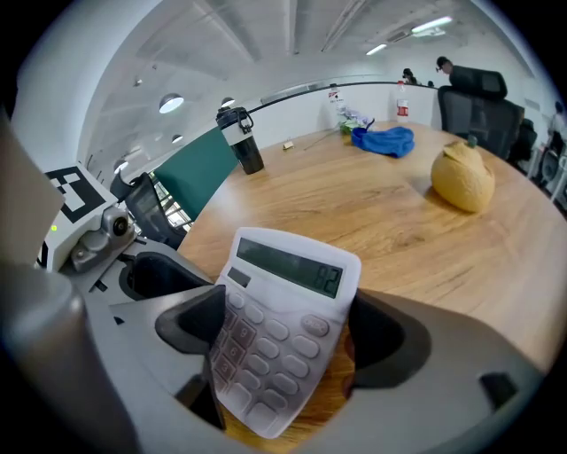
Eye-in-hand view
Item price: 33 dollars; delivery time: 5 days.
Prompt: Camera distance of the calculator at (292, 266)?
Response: ~9.1 centimetres

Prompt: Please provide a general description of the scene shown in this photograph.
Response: The photograph shows an indoor office space seen through a wide-angle lens, with a round wooden table in view. A robotic gripper is in the foreground with a white calculator between its jaws, and a yellow rounded object, a blue cloth-like item and bottles are further away. Office chairs and people are visible in the background.

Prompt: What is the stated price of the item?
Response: The stated price of the item is 33 dollars.

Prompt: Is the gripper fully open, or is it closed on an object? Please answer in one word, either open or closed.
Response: Closed

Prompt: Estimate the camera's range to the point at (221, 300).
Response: ~7.3 centimetres

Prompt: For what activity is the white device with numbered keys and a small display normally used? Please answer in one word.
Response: Calculation

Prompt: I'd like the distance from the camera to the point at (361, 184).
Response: ~19.5 centimetres

